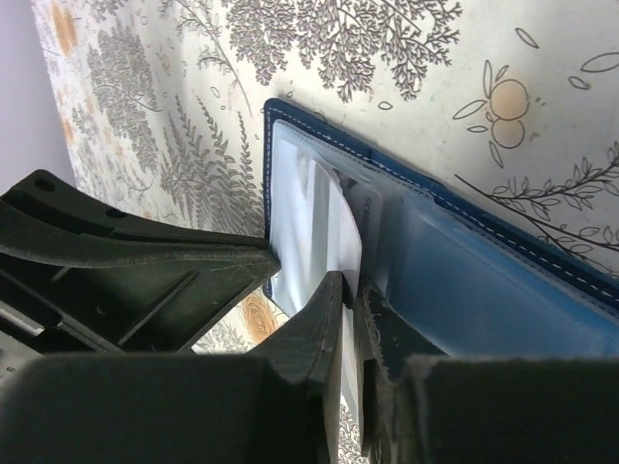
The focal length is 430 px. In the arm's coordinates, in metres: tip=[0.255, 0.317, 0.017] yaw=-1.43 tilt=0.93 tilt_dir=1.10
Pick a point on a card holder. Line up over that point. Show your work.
Card holder: at (497, 296)
Going straight down, the gripper lands at: (377, 269)
Error right in the image ≈ 0.048 m
Error up in the image ≈ 0.010 m (as if seen from straight overhead; perspective puts the point's pixel below the landing spot)
Image right, in the arm's axes = (cos(yaw), sin(yaw)) = (cos(-1.43), sin(-1.43)) = (0.140, -0.990)
Image up, in the arm's axes = (-sin(yaw), cos(yaw)) = (0.990, 0.140)
Move = error right * image right + error up * image up = 0.048 * (0.140, -0.990) + 0.010 * (0.990, 0.140) = (0.017, -0.046) m
New position = tip + move = (0.255, 0.317) + (0.017, -0.046) = (0.272, 0.271) m
Distance to move = sqrt(0.017^2 + (-0.046)^2) = 0.049 m
Lined up before moving (within 0.02 m)? 0.049 >= 0.02, so no
